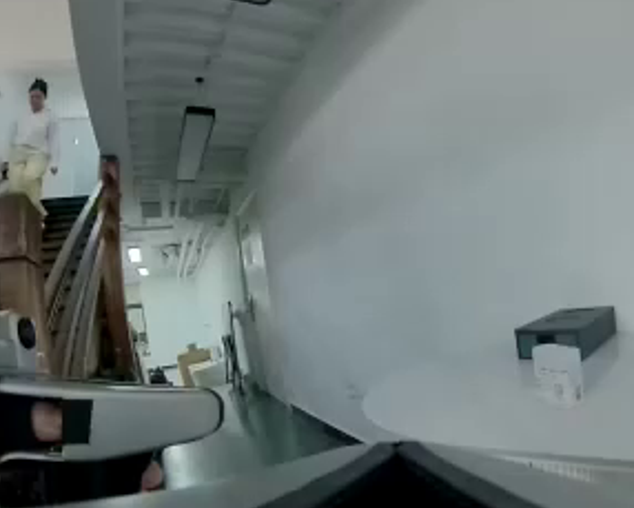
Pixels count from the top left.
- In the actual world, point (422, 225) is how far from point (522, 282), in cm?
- Roughly 47.3 cm in a straight line.
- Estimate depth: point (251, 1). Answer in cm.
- Around 132.1 cm.
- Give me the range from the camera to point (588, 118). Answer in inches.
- Looks like 25.0 in.
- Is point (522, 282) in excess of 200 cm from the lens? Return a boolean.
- false
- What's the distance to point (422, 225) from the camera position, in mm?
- Roughly 1235 mm.
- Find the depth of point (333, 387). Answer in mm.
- It's roughly 2100 mm from the lens.
